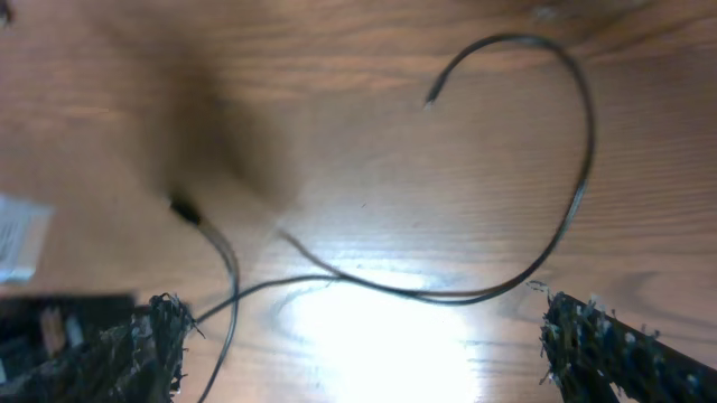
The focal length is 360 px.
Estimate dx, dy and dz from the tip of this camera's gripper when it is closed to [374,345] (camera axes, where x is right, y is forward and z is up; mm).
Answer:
(20, 264, -109)

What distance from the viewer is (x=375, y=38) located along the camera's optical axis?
1.065ft

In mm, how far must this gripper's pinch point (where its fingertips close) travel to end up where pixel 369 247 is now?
254

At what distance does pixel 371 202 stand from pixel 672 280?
26.5 cm

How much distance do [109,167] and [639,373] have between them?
1.494ft

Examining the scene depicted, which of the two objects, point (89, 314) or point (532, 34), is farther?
point (532, 34)

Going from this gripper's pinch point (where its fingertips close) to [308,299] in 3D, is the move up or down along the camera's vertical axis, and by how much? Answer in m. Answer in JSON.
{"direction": "down", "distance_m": 0.065}

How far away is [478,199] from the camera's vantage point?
325 mm

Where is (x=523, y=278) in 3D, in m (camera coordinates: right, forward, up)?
(0.152, 0.326, -0.070)

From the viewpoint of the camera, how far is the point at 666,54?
0.942 feet

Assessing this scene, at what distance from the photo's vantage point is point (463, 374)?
34.6 centimetres

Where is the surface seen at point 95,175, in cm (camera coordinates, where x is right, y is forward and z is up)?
(-28.1, 39.1, 2.7)

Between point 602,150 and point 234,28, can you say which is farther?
point 234,28

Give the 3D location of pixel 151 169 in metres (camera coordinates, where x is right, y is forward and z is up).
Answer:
(-0.213, 0.378, 0.032)

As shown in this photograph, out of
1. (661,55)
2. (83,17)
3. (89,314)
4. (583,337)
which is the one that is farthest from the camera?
(83,17)

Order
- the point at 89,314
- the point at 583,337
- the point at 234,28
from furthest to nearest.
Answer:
the point at 234,28, the point at 89,314, the point at 583,337

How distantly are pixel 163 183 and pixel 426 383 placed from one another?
33.5 centimetres

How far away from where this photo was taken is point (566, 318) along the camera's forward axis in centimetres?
8.5

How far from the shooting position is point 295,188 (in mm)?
354

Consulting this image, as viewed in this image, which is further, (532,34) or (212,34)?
(212,34)

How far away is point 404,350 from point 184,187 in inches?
10.91

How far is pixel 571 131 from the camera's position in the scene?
306 mm

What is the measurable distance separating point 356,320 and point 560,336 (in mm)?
288

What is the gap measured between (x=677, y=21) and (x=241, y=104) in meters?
0.373

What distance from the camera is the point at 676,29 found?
0.933ft

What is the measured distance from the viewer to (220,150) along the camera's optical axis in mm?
363

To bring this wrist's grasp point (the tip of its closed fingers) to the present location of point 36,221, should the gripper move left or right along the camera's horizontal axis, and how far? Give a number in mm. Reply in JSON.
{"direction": "left", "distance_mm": 163}
